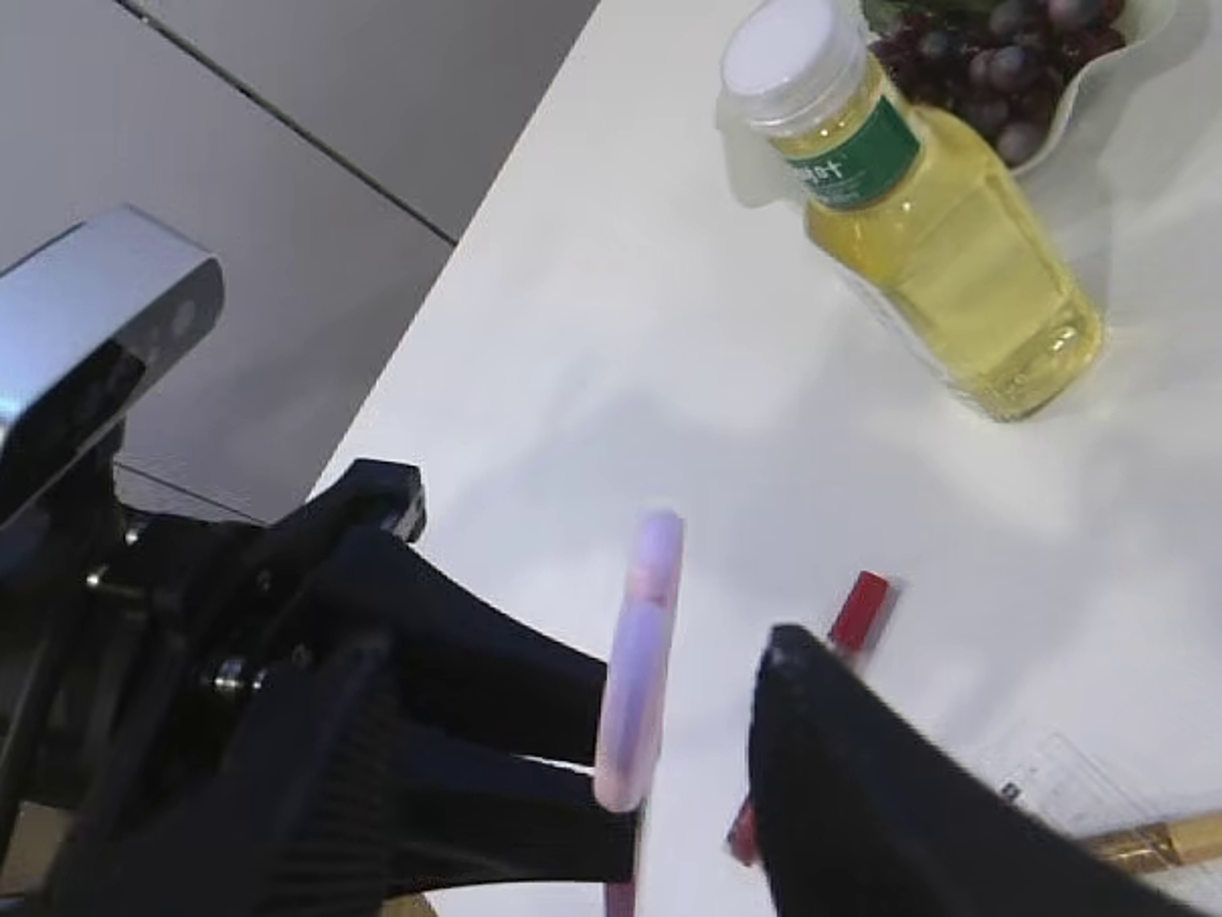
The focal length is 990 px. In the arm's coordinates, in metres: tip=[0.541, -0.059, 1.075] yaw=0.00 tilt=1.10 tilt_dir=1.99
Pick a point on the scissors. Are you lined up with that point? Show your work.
Scissors: pixel (638, 650)
Spot straight below the gripper: (1129, 878)
Error right in the image ≈ -0.009 m
Error up in the image ≈ 0.009 m
Image right, in the arm's axes = (cos(yaw), sin(yaw)) = (cos(0.00), sin(0.00)) = (1.000, 0.000)
Image up, in the arm's axes = (-sin(yaw), cos(yaw)) = (0.000, 1.000)
Move = error right × image right + error up × image up = -0.009 × (1.000, 0.000) + 0.009 × (0.000, 1.000) = (-0.009, 0.009) m
New position = tip + move = (0.541, -0.059) + (-0.009, 0.009) = (0.532, -0.050) m
Length of the move = √((-0.009)² + 0.009²) = 0.013 m
Lined up (within 0.02 m)? 0.013 < 0.02, so yes
